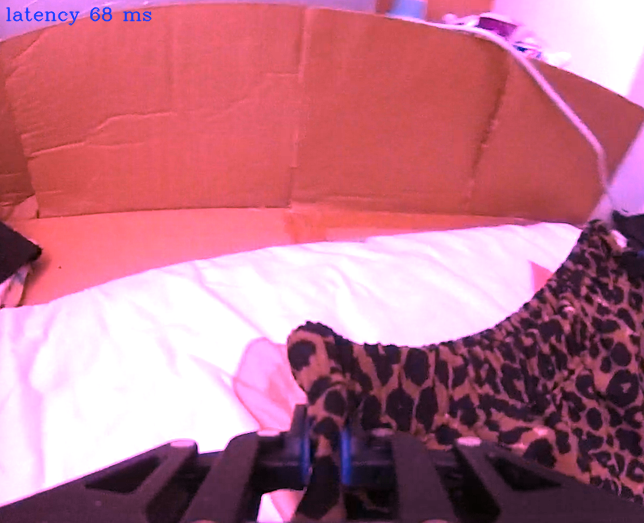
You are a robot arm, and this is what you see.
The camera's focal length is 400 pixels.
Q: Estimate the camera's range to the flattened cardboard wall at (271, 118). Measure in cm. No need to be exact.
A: 36 centimeters
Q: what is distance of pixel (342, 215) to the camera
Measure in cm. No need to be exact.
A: 41 centimeters
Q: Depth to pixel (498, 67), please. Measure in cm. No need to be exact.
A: 35 centimeters
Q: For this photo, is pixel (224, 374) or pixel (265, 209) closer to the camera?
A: pixel (224, 374)
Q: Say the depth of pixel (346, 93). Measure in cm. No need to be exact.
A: 36 centimeters
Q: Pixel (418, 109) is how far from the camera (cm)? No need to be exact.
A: 38 centimeters
